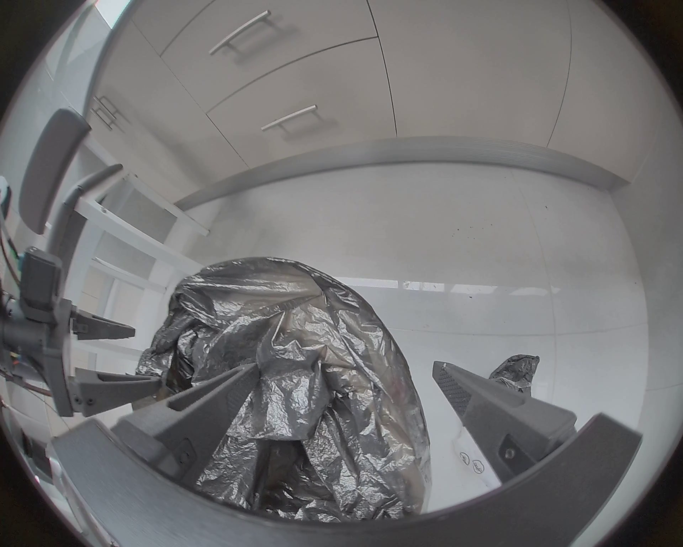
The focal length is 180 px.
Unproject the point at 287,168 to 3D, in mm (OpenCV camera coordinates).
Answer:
(-187, -360, 559)

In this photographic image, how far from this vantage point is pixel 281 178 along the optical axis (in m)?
0.618

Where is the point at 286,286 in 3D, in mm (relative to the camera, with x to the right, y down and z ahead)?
(-34, 7, 108)

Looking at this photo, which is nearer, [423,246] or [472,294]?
[472,294]

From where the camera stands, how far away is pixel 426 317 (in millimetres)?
305

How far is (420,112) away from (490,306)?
16.18 inches

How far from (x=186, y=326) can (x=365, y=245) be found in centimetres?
34.9

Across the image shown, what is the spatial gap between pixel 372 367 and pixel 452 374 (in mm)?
39

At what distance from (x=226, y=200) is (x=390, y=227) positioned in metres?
0.729

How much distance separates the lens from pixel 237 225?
0.588 metres

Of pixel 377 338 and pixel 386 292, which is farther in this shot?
pixel 386 292

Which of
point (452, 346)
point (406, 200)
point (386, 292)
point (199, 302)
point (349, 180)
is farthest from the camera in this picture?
point (349, 180)

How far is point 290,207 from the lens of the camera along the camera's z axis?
0.531 metres

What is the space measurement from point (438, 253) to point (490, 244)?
0.117 meters

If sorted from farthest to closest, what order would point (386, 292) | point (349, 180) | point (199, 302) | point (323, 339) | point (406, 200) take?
point (349, 180) → point (406, 200) → point (386, 292) → point (199, 302) → point (323, 339)

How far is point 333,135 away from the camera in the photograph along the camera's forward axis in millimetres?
386

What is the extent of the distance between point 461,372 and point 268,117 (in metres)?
0.566

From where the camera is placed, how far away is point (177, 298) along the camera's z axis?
11.2 cm

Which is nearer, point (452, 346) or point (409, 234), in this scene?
point (452, 346)

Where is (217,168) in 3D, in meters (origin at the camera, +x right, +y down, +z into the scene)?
(-0.431, -0.369, 0.508)

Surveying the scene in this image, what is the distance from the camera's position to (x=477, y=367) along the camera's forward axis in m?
0.249

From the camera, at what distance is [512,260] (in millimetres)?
287

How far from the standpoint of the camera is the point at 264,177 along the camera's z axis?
0.616 m
